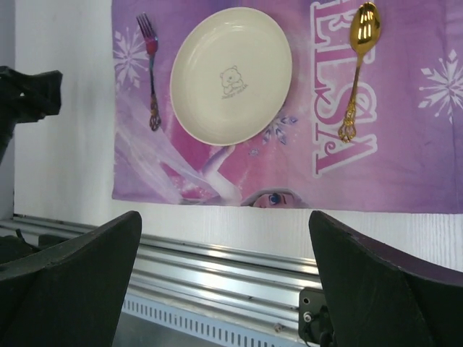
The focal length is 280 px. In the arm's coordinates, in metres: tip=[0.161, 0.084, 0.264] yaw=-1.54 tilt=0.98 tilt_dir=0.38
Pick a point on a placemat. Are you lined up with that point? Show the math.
Placemat: at (405, 166)
Spot straight below the gripper: (314, 195)
Error right in the image: about 0.105 m
Error up in the image: about 0.037 m
Image right, in the arm's axes = (cos(yaw), sin(yaw)) = (cos(-1.54), sin(-1.54)) = (0.031, -1.000)
Image up, in the arm's axes = (-sin(yaw), cos(yaw)) = (1.000, 0.031)
Move = error right * image right + error up * image up = 0.105 * (0.031, -1.000) + 0.037 * (1.000, 0.031) = (0.040, -0.104) m
Goal = tip + move = (0.161, 0.084) + (0.040, -0.104) = (0.201, -0.020) m
Distance to move = sqrt(0.040^2 + (-0.104)^2) = 0.111 m
Lined up (within 0.02 m)? 0.111 >= 0.02, so no
